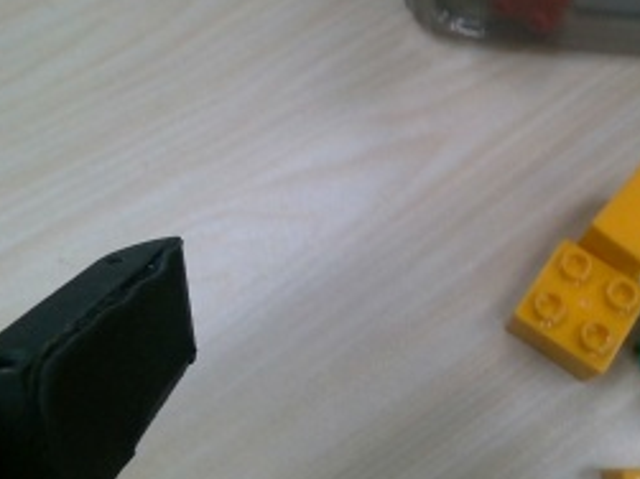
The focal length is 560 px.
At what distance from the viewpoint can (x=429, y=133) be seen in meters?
0.21

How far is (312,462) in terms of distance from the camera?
177 mm

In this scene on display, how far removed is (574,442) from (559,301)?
4.6 centimetres

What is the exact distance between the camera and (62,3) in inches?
10.66

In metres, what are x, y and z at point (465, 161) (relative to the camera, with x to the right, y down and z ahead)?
(0.056, -0.030, 0.208)

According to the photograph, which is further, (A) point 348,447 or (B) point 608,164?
(B) point 608,164

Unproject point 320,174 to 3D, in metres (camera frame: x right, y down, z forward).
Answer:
(0.001, -0.025, 0.215)

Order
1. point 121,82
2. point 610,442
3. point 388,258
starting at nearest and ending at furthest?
point 610,442 < point 388,258 < point 121,82

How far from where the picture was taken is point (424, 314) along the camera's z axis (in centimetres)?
18.8

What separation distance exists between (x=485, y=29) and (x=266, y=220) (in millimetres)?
115

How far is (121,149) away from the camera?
0.23 m

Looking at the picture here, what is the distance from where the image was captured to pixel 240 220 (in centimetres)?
21.3

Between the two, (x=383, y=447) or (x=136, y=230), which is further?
(x=136, y=230)

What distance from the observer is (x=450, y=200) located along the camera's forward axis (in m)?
0.20

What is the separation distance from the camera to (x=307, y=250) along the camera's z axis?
0.20 metres

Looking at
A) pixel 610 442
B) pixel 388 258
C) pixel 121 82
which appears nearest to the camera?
pixel 610 442

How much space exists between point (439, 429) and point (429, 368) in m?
0.02

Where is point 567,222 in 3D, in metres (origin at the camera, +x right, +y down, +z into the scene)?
(0.091, -0.006, 0.192)

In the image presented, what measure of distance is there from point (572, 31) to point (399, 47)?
71 millimetres

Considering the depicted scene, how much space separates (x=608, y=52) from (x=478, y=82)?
54 mm

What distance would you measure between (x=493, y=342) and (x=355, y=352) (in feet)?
0.15

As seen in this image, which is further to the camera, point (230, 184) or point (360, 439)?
point (230, 184)

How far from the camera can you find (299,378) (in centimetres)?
18.7
